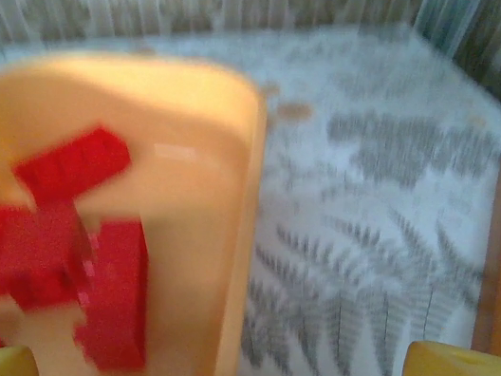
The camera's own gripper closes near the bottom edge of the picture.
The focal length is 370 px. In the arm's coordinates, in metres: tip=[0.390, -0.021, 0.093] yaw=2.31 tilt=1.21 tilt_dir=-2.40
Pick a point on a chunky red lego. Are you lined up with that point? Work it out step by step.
Chunky red lego: pixel (63, 173)
Where the gripper would land if lowered vertically: (221, 374)
Error right in the picture: about -0.089 m
Error up in the picture: about 0.133 m
Picture right, in the arm's axes = (cos(yaw), sin(yaw)) = (cos(2.31), sin(2.31)) = (-0.674, 0.739)
Picture up, in the arm's axes = (-sin(yaw), cos(yaw)) = (-0.739, -0.674)
Move = error right * picture right + error up * picture up = -0.089 * (-0.674, 0.739) + 0.133 * (-0.739, -0.674) = (-0.038, -0.155) m
Goal = tip + move = (0.390, -0.021) + (-0.038, -0.155) = (0.352, -0.176) m
Length of the move = sqrt((-0.038)^2 + (-0.155)^2) = 0.160 m
Lined up (within 0.02 m)? 0.160 >= 0.02, so no
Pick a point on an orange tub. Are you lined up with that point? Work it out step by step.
Orange tub: pixel (191, 119)
Where the gripper would land if lowered vertically: (221, 374)
Error right in the picture: about -0.015 m
Error up in the picture: about 0.169 m
Picture right, in the arm's axes = (cos(yaw), sin(yaw)) = (cos(2.31), sin(2.31)) = (-0.674, 0.739)
Picture up, in the arm's axes = (-sin(yaw), cos(yaw)) = (-0.739, -0.674)
Move = error right * picture right + error up * picture up = -0.015 * (-0.674, 0.739) + 0.169 * (-0.739, -0.674) = (-0.115, -0.125) m
Goal = tip + move = (0.390, -0.021) + (-0.115, -0.125) = (0.275, -0.146) m
Length of the move = sqrt((-0.115)^2 + (-0.125)^2) = 0.170 m
Lined up (within 0.02 m)? 0.170 >= 0.02, so no
